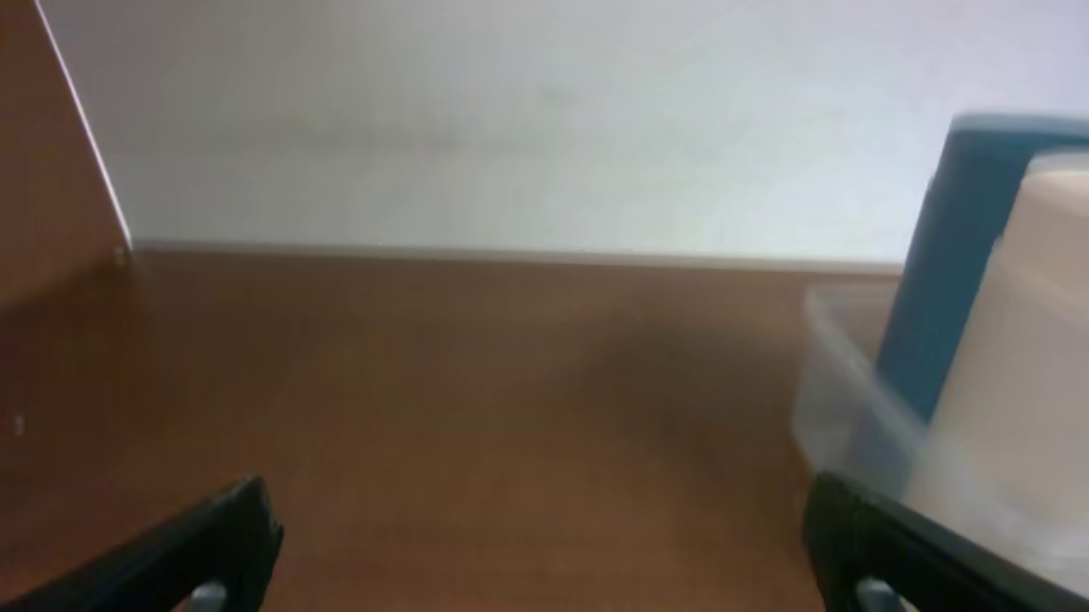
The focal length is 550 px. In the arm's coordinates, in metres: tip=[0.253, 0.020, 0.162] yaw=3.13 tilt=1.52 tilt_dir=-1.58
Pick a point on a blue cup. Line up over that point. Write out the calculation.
Blue cup: pixel (953, 255)
Where the gripper would land: below the image
Error right in the image ≈ 0.188 m
Error up in the image ≈ 0.166 m
Image right, in the arm's axes = (cos(yaw), sin(yaw)) = (cos(3.13), sin(3.13)) = (-1.000, 0.012)
Image up, in the arm's axes = (-sin(yaw), cos(yaw)) = (-0.012, -1.000)
Move = error right · image right + error up · image up = 0.188 · (-1.000, 0.012) + 0.166 · (-0.012, -1.000) = (-0.190, -0.164) m
Target = tip + move = (0.253, 0.020) + (-0.190, -0.164) = (0.063, -0.144) m
Distance to move = √((-0.190)² + (-0.164)²) = 0.251 m
Lined up to begin with (within 0.02 m)? 0.251 ≥ 0.02, so no
